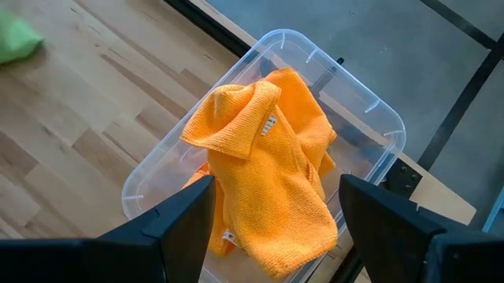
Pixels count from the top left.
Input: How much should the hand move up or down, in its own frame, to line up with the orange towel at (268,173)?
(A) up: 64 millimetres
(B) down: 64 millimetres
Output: B
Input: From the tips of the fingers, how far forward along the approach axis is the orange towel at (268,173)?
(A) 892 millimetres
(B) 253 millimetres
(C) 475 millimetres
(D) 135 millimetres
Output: D
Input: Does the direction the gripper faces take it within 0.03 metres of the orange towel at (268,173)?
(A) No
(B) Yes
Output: A
